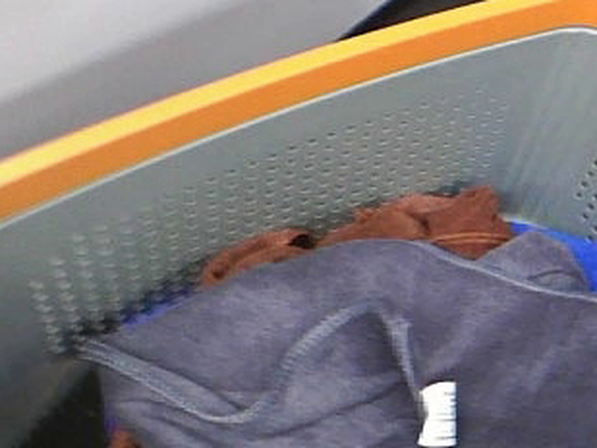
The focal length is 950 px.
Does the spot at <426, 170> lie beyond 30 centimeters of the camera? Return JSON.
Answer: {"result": true}
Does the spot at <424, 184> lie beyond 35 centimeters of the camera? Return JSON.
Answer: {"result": true}
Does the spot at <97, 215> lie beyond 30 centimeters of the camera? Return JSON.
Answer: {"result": true}
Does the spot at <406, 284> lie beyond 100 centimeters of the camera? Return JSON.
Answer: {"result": false}
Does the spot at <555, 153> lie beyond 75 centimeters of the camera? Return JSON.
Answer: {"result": false}
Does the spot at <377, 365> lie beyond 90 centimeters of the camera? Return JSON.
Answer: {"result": false}
